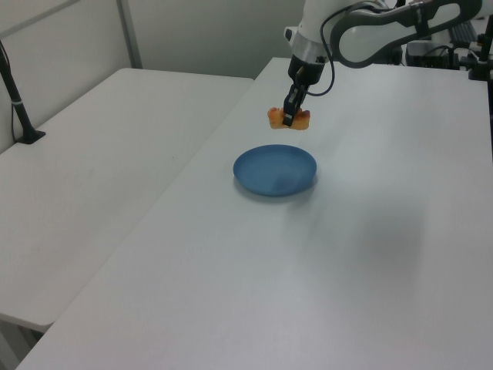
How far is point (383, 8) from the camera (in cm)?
92.4
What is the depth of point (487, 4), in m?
0.804
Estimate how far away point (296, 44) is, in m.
1.001
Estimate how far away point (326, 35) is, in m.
0.962
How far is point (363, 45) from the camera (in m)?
0.854
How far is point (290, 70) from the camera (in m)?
1.045
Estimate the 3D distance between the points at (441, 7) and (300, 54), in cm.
29.3
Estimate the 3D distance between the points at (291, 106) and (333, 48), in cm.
19.9
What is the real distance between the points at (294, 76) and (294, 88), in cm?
2.7
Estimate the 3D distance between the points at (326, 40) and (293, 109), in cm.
17.0
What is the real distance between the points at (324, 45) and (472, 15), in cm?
28.2
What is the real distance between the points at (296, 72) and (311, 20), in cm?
12.1
